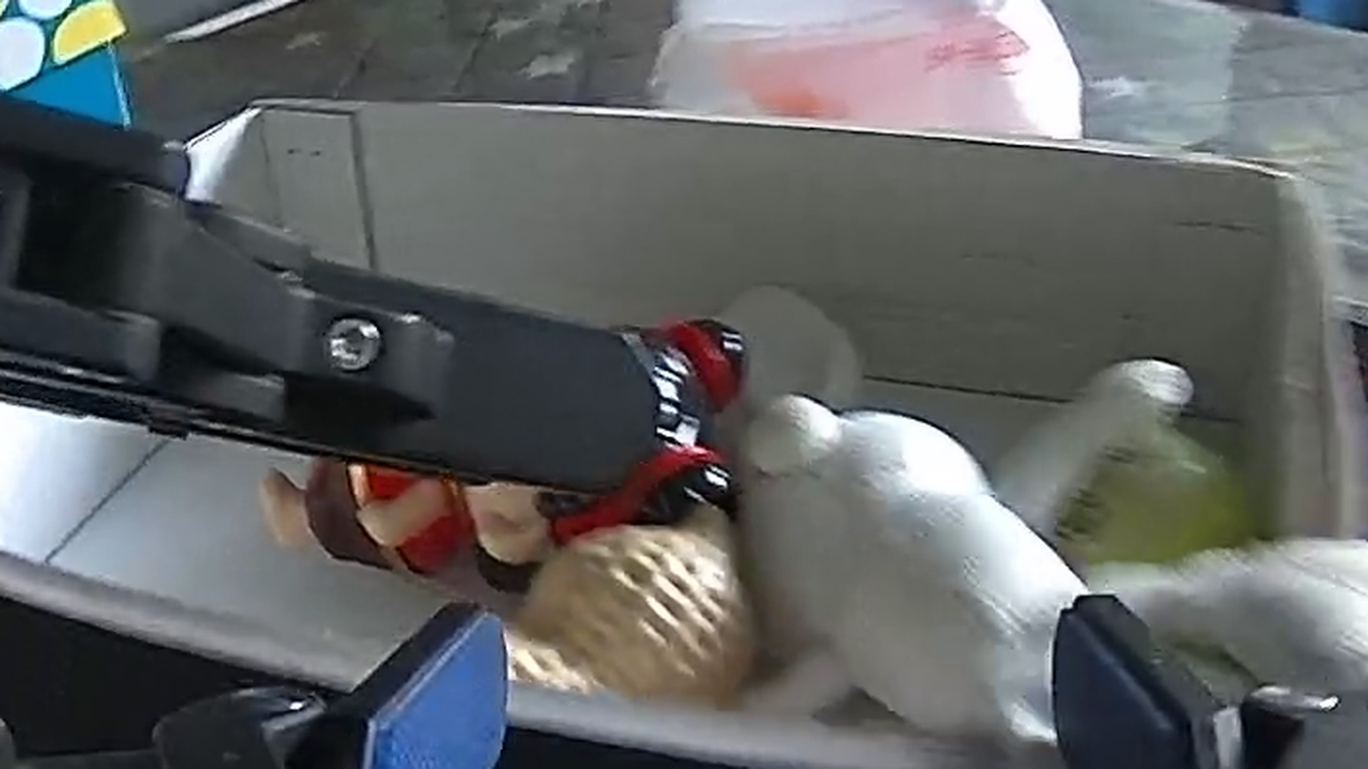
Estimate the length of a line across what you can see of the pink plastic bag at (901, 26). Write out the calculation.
Physical span ≈ 12.1 cm
Edge pixels: (670, 17), (1064, 34)
Span in the image = √((1064 - 670)² + (34 - 17)²) = 394 px
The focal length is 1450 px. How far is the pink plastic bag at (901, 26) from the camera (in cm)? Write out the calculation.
Distance from the camera = focal length · physical span / span in the image = 1450 · 12.1 / 394 = 44.5 cm
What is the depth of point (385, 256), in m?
0.389
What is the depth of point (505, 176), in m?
0.368
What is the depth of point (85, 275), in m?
0.103
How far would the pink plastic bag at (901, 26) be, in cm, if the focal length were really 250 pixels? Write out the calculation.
Distance from the camera = focal length · physical span / span in the image = 250 · 12.1 / 394 = 7.7 cm
